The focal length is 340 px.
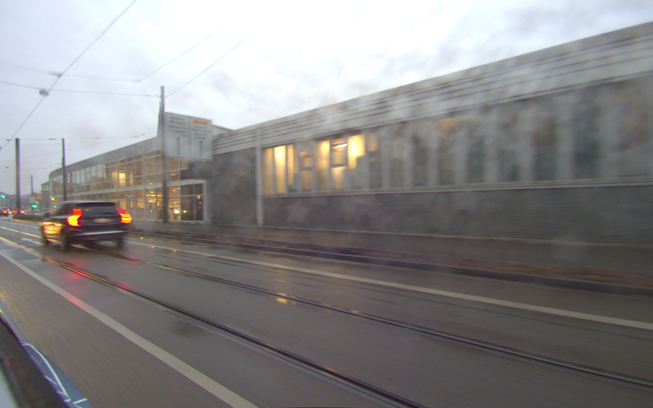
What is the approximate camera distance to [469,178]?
12.1m

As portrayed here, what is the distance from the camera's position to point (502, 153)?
11396 millimetres

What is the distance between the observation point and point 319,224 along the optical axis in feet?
54.8

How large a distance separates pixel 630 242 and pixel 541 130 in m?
3.87

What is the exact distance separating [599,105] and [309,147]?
12.2 metres

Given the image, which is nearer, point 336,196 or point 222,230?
point 336,196

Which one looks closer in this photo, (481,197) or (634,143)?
(634,143)

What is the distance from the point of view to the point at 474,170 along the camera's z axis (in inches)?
473

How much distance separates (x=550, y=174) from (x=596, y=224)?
1818 mm

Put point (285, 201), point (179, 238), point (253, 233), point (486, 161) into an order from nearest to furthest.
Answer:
point (486, 161)
point (179, 238)
point (253, 233)
point (285, 201)

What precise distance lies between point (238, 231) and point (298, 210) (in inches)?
137

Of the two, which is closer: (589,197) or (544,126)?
(589,197)

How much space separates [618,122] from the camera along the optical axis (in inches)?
371

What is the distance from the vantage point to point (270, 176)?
1931 centimetres

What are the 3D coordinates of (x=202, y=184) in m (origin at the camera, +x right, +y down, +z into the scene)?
(-8.30, -1.23, 23.68)

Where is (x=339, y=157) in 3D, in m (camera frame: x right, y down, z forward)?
(0.87, -2.06, 15.97)

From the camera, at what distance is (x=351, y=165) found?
15453mm

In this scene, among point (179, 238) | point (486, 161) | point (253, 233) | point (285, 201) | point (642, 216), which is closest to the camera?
point (642, 216)

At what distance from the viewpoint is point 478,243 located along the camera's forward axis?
11439 mm

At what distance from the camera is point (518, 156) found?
36.4ft

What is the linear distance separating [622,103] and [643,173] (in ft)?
6.39

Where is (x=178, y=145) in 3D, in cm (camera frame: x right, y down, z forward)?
(-870, -336, 2057)

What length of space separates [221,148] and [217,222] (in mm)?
4778
